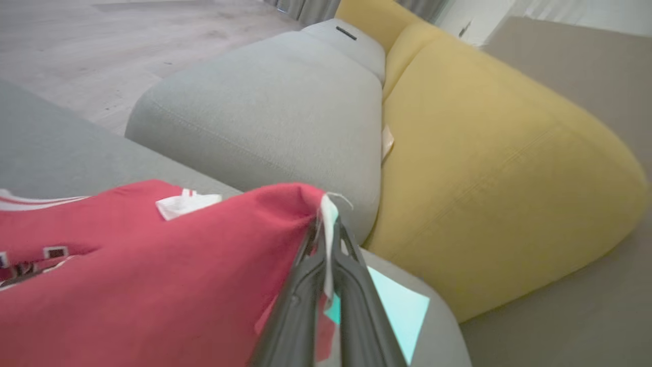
The surface at [426, 12] sits 277.3 centimeters from the camera.
In camera coordinates, the surface at [278, 175] has a depth of 50.0 centimeters.
The surface at [434, 217] is at a depth of 45.0 centimeters.
The distance from the surface at [434, 217] to the surface at [278, 175] is 30.6 centimeters.
A straight line from the surface at [500, 40] to the surface at [374, 184] would be 119.5 centimeters long.
The surface at [374, 184] has a depth from the camera of 61.0 centimeters.
